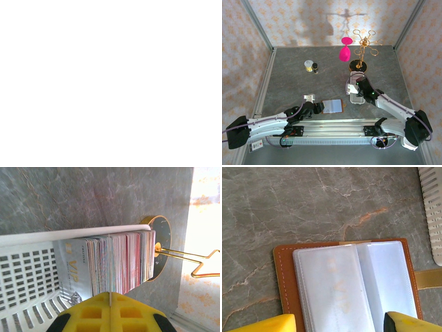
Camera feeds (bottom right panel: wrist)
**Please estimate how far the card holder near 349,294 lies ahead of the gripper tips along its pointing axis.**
roughly 5.8 centimetres

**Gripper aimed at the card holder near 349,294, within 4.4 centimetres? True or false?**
true

